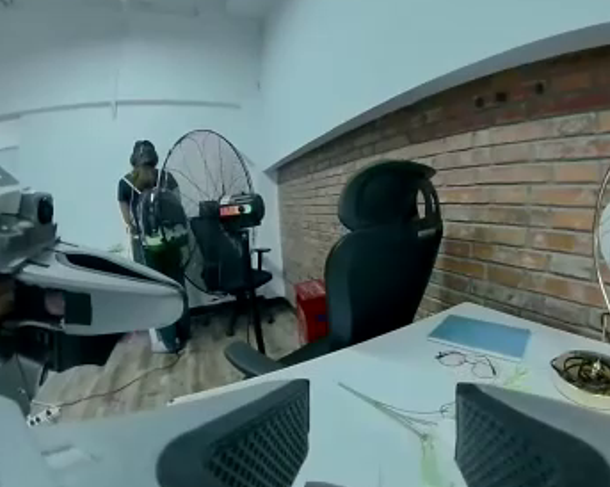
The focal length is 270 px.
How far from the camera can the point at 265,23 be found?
2533 millimetres

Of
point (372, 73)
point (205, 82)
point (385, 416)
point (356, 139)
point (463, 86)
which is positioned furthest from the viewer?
point (205, 82)

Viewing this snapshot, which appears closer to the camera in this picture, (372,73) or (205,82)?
(372,73)

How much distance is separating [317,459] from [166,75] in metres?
3.231

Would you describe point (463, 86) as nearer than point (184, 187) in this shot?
Yes

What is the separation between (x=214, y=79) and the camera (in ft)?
8.591

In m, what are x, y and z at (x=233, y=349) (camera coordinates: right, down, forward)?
(-0.231, 0.324, 0.836)

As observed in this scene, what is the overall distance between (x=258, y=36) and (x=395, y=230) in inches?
123.93

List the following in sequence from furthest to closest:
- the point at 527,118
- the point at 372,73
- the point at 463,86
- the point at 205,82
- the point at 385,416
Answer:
the point at 205,82 > the point at 372,73 > the point at 463,86 > the point at 527,118 > the point at 385,416

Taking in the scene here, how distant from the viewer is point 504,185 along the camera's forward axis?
2.001 ft

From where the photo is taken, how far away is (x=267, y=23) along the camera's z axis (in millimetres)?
2439

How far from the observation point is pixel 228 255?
244.3cm

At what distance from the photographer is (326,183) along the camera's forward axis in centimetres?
172.3

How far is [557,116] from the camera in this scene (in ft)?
1.442

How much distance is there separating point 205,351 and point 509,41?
2.496 metres

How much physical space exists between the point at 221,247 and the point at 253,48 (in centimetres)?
211.5

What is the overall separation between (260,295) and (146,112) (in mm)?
2162

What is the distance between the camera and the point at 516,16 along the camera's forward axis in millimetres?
386

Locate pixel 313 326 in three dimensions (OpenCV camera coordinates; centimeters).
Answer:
(4.2, 51.0, 165.5)

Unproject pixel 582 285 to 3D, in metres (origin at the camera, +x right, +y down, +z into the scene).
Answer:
(0.637, 0.097, 0.415)

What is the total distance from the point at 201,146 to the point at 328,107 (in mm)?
1819

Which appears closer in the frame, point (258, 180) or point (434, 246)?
point (434, 246)

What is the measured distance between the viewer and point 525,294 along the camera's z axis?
1.849ft
